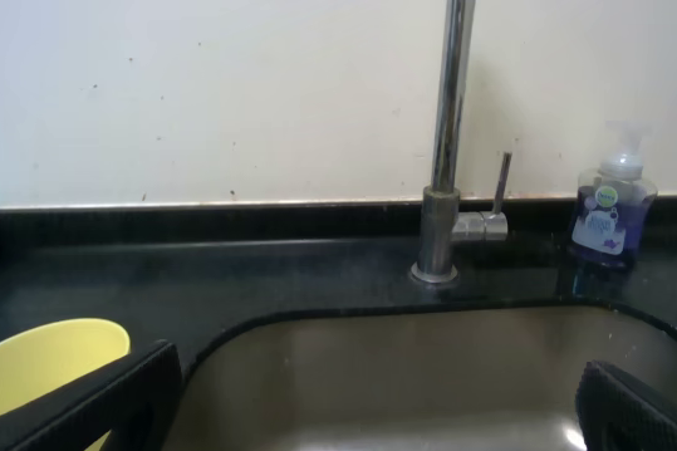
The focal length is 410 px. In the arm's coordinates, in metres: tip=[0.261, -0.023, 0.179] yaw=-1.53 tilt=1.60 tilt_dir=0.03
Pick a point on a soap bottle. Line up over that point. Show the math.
Soap bottle: at (616, 194)
Spot straight below the gripper: below the picture
Offset right in the picture: about 0.254 m
Offset up in the picture: about 0.349 m
Picture right, in the arm's axes = (cos(yaw), sin(yaw)) = (cos(-1.53), sin(-1.53)) = (0.041, -0.999)
Picture up, in the arm's axes = (-sin(yaw), cos(yaw)) = (0.999, 0.041)
Move = offset right * picture right + offset up * picture up = 0.254 * (0.041, -0.999) + 0.349 * (0.999, 0.041) = (0.359, -0.239) m
Target = tip + move = (0.261, -0.023) + (0.359, -0.239) = (0.620, -0.262) m
Distance to move = sqrt(0.359^2 + (-0.239)^2) = 0.431 m
Already lined up (within 0.02 m)? 0.431 >= 0.02, so no
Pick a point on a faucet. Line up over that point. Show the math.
Faucet: at (449, 226)
Spot straight below the gripper: below the picture
Offset right in the picture: about 0.063 m
Offset up in the picture: about 0.294 m
Picture right, in the arm's axes = (cos(yaw), sin(yaw)) = (cos(-1.53), sin(-1.53)) = (0.041, -0.999)
Picture up, in the arm's axes = (-sin(yaw), cos(yaw)) = (0.999, 0.041)
Move = offset right * picture right + offset up * picture up = 0.063 * (0.041, -0.999) + 0.294 * (0.999, 0.041) = (0.296, -0.051) m
Target = tip + move = (0.261, -0.023) + (0.296, -0.051) = (0.557, -0.074) m
Distance to move = sqrt(0.296^2 + (-0.051)^2) = 0.300 m
Already lined up (within 0.02 m)? 0.300 >= 0.02, so no
